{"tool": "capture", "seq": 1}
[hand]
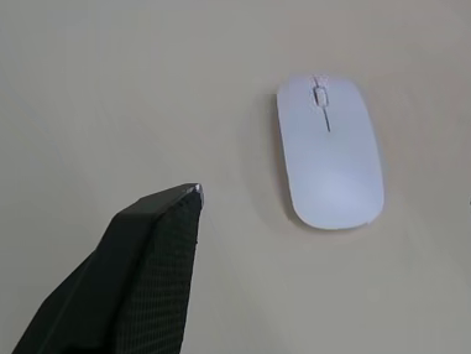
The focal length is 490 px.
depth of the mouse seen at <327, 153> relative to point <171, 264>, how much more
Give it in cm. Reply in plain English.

I'd say 19.1 centimetres.

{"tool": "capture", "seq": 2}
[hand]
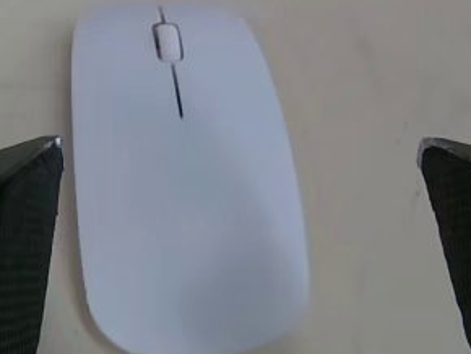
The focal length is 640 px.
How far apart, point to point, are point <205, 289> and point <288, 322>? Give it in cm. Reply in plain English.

Estimated: 2.0 centimetres.

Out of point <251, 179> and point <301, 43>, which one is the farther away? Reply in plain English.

I'd go with point <301, 43>.

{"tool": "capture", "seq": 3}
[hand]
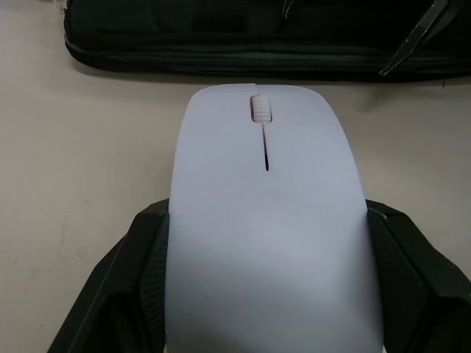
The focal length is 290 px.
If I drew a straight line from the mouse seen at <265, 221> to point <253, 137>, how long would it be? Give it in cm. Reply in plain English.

Close to 2.8 centimetres.

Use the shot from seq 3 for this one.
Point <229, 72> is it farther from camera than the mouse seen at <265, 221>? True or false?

true

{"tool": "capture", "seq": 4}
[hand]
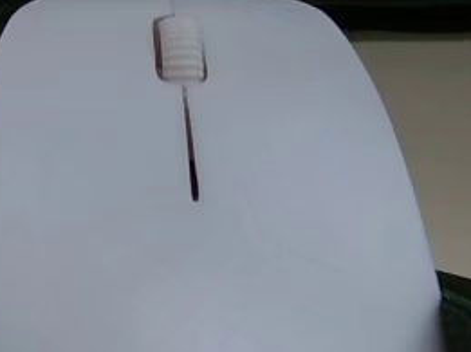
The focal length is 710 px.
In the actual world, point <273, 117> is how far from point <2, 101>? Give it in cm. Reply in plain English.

Around 3.6 centimetres, point to point.

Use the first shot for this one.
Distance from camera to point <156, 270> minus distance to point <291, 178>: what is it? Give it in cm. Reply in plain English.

Something like -19.4 centimetres.

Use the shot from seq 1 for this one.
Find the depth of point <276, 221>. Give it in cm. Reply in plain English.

Approximately 26.2 centimetres.

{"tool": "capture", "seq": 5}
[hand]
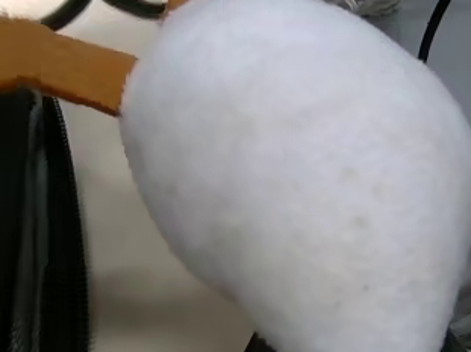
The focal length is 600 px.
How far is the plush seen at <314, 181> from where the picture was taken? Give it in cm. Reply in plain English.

6.2 centimetres or so.

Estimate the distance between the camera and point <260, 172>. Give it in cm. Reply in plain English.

Around 6.4 centimetres.

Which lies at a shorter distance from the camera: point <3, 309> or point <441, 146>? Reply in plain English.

The closer one is point <441, 146>.

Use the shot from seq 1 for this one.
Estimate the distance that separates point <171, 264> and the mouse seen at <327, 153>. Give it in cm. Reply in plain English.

Somewhere around 20.3 centimetres.

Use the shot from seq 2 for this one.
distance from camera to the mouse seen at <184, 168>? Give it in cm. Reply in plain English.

Around 16.0 centimetres.

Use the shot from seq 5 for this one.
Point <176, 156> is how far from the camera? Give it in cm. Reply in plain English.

The depth is 7.1 centimetres.

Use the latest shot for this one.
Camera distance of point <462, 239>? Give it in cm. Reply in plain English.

Point <462, 239> sits about 6.5 centimetres away.

